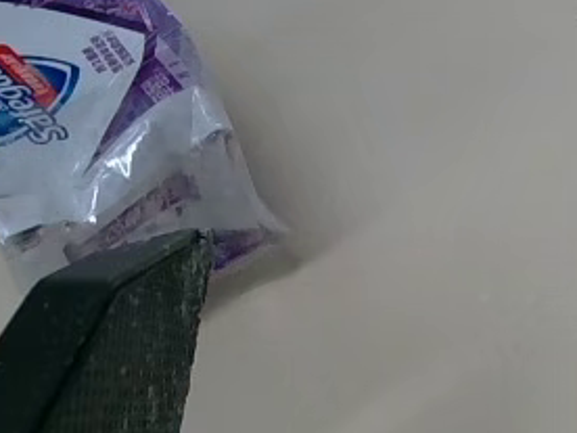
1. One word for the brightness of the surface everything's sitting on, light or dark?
Light
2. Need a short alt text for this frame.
Gripper finger beside a Safeguard pack
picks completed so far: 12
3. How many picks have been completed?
12 picks have been completed so far.
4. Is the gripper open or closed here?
Can't tell, since only one dark finger is clearly in view.
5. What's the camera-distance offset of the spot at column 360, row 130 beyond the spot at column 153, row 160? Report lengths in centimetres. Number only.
4.0
